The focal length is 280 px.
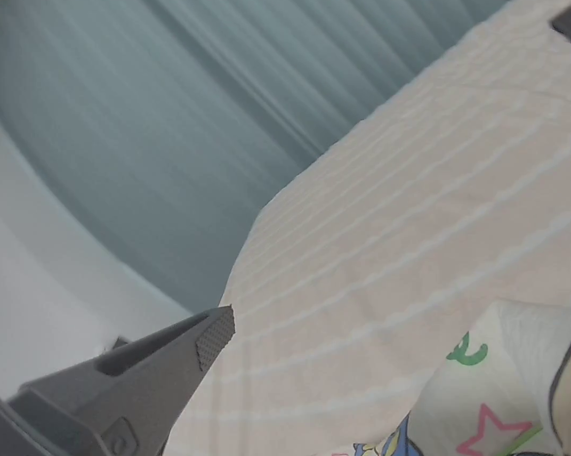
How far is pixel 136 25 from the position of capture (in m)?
1.10

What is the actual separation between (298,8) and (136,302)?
2.15m

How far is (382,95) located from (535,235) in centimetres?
110.5

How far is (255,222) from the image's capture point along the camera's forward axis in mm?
1192

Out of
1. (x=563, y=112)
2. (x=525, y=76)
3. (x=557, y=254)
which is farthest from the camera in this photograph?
(x=525, y=76)

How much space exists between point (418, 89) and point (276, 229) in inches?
24.11

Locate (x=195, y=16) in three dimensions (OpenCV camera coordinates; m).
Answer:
(-0.466, -0.922, 1.036)

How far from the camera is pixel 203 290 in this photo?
2106 millimetres

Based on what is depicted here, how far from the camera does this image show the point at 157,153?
1.49 m

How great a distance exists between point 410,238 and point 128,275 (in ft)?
7.31

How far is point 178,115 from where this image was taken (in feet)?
4.38

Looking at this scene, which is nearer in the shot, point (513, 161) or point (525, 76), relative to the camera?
point (513, 161)

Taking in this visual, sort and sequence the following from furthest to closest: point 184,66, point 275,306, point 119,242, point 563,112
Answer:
point 119,242 → point 184,66 → point 275,306 → point 563,112

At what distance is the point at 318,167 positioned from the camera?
39.17 inches

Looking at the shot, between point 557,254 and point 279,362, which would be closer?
point 557,254

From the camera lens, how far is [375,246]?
401 millimetres

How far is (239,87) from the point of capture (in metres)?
1.19

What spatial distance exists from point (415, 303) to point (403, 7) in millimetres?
1206

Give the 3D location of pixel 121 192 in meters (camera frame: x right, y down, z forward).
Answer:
(-1.061, -0.188, 1.701)

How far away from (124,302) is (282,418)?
2.02 m

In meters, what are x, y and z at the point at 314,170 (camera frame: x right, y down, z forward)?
(0.102, -0.210, 0.998)

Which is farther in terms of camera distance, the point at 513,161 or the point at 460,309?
the point at 513,161

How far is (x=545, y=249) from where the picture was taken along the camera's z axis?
17.3 centimetres
